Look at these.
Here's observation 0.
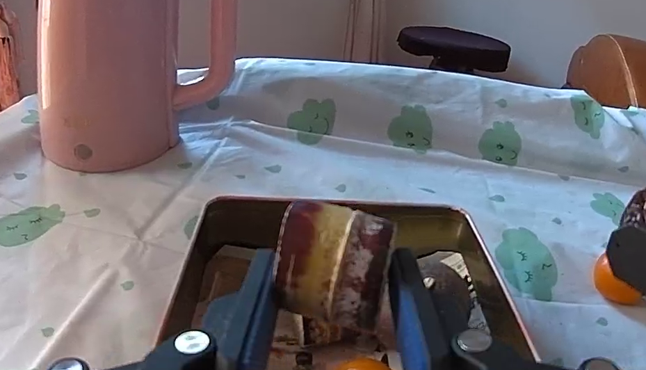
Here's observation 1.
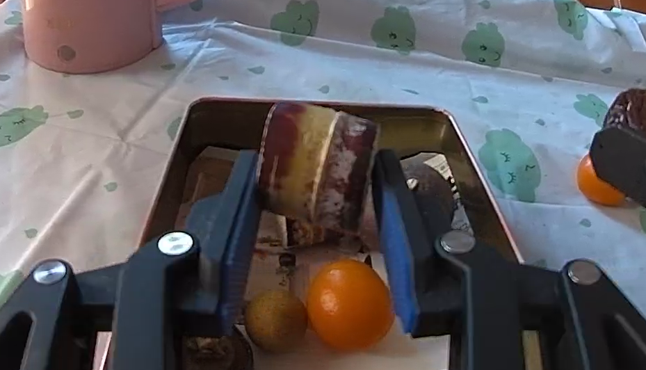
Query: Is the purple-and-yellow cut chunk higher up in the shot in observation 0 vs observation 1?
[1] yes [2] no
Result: 2
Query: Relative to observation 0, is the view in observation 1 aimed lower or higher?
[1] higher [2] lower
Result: 2
